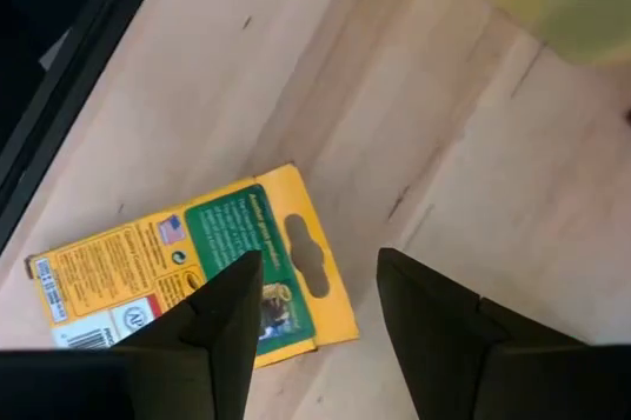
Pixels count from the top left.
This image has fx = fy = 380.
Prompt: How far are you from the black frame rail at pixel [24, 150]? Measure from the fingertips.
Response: 5.6 inches

